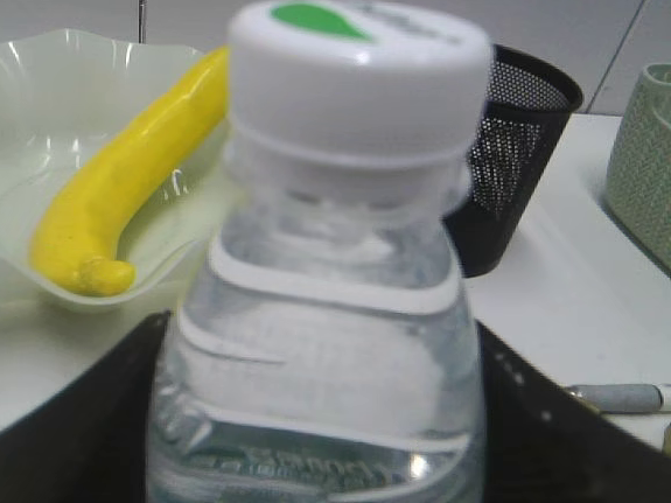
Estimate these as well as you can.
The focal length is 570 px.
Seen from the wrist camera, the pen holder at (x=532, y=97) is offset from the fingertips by 0.117 metres right.
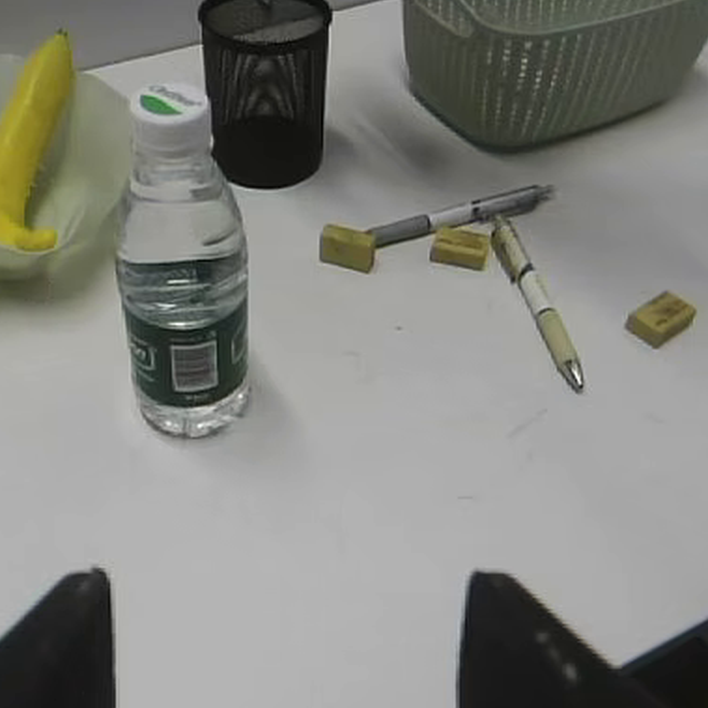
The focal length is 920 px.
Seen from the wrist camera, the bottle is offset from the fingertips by 0.038 metres left.
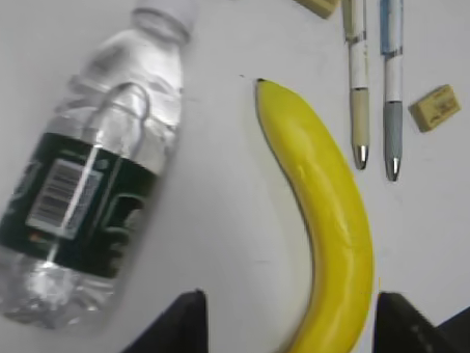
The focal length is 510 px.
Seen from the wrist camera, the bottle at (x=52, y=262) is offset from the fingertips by 0.099 metres left.
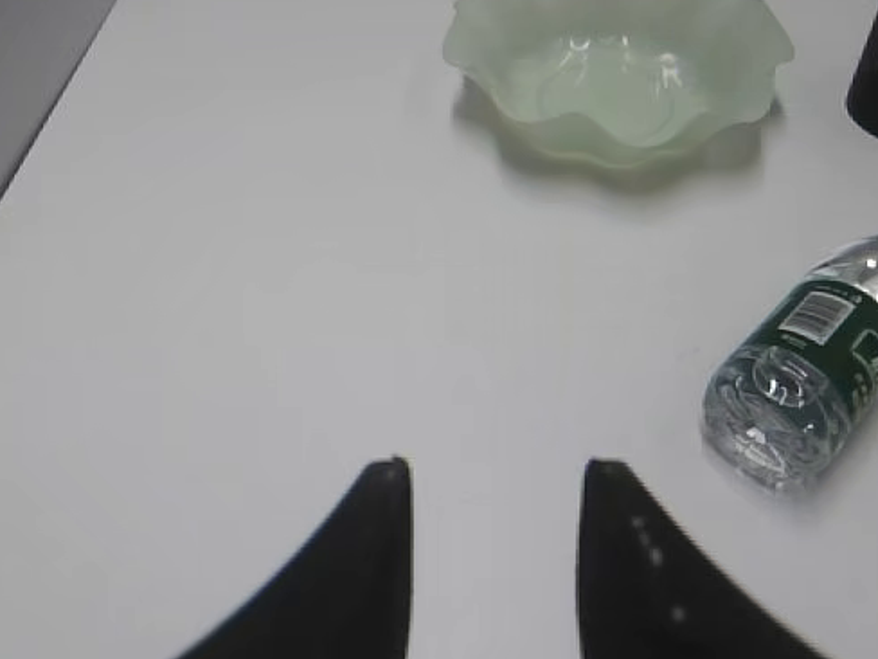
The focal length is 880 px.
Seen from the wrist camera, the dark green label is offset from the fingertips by 0.150 metres right.
